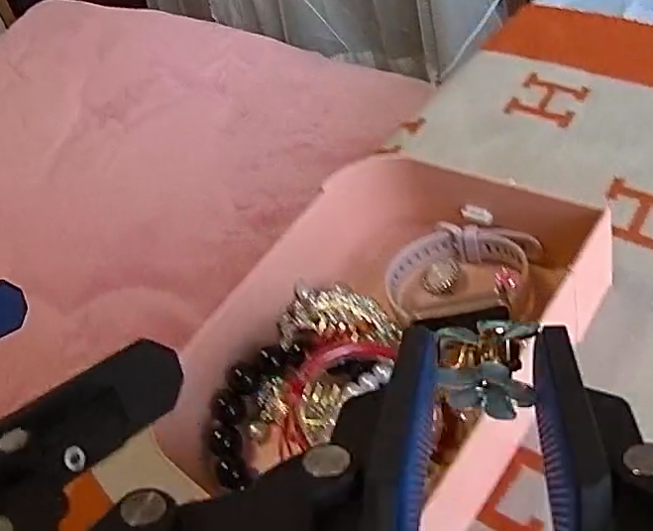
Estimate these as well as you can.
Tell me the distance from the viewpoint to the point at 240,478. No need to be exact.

Approximately 0.24 m

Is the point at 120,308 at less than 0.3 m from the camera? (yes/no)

No

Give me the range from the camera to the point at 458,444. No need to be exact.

Approximately 0.22 m

